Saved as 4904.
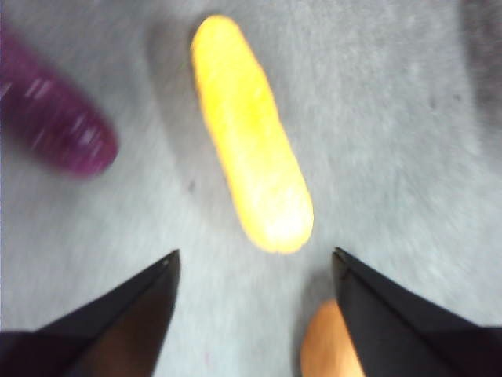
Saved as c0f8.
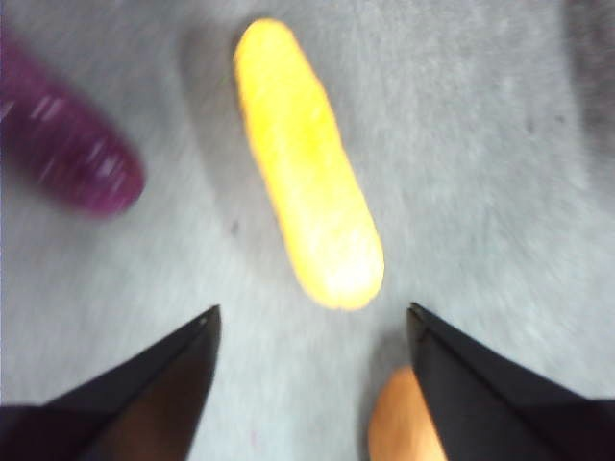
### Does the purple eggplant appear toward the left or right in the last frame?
Left

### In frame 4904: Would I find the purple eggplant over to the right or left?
Left

